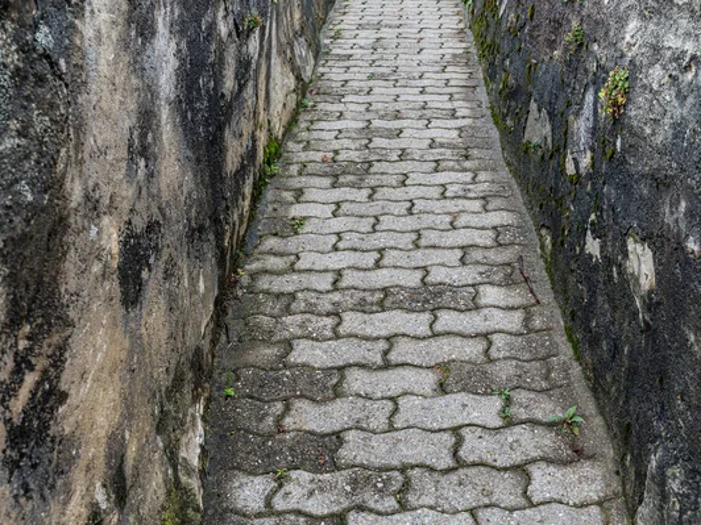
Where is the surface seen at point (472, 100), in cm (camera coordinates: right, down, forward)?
(91, -121, 602)

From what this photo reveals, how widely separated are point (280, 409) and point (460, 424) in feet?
2.24

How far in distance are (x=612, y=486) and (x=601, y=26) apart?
167 centimetres

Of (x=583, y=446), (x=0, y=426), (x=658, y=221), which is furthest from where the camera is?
(x=583, y=446)

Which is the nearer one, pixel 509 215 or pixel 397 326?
pixel 397 326

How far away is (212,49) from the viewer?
3.28 metres

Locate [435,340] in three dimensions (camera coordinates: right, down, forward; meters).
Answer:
(0.36, 0.33, 3.43)

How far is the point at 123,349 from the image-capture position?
208 cm

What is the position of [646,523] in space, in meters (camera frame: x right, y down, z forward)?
(0.87, 0.77, 2.38)

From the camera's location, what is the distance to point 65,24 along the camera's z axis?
1683 mm

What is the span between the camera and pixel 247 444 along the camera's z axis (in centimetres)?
291

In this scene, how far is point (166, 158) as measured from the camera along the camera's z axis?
2.52 metres

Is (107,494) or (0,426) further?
(107,494)

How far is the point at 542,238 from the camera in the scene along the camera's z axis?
3.98m

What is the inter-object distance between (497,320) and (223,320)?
1202 mm

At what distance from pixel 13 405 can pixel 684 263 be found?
5.53ft

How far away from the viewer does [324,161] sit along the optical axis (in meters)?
5.13

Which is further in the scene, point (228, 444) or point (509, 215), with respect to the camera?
point (509, 215)

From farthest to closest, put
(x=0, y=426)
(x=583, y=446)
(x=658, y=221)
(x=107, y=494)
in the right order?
(x=583, y=446) > (x=658, y=221) > (x=107, y=494) > (x=0, y=426)

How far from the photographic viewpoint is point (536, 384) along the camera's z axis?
3.15 metres

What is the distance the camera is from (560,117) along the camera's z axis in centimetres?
364

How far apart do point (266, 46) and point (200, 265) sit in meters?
2.09

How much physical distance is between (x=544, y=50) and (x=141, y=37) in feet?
7.94
